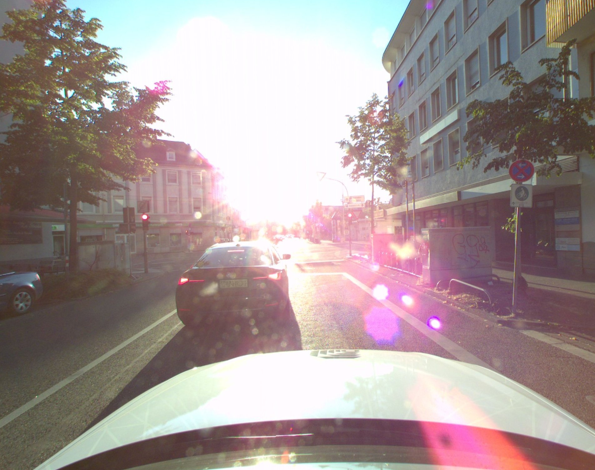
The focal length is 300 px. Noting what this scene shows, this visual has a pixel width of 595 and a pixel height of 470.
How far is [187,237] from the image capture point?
41.7 meters

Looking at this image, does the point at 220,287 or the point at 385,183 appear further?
the point at 385,183

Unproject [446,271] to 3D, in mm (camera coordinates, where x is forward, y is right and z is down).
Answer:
(8461, 4409, 1057)

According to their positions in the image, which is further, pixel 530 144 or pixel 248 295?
pixel 530 144

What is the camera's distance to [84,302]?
921 cm

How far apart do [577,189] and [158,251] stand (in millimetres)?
41063

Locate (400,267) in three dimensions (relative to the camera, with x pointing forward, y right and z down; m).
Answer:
(12.46, 4.44, 1.36)

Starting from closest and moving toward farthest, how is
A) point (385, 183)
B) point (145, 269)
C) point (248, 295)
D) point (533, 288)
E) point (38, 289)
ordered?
point (248, 295) < point (533, 288) < point (38, 289) < point (385, 183) < point (145, 269)

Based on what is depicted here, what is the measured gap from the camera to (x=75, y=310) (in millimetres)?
8030

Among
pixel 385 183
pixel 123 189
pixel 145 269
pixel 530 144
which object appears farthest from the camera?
pixel 145 269

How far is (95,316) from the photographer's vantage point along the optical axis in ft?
23.1

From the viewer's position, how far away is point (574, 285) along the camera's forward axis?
6993mm

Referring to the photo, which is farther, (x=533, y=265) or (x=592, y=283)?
(x=533, y=265)

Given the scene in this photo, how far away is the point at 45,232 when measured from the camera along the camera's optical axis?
14915 millimetres

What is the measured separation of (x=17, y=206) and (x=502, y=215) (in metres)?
17.9

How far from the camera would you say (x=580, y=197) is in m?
8.43

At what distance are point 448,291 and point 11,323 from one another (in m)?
9.79

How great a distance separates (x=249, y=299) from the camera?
15.6 ft

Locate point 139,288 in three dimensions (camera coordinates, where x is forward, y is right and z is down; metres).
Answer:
(11.15, -5.33, 1.82)

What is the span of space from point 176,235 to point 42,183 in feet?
118

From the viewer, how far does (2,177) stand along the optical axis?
10805mm

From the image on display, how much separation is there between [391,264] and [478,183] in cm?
559

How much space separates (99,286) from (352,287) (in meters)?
8.20
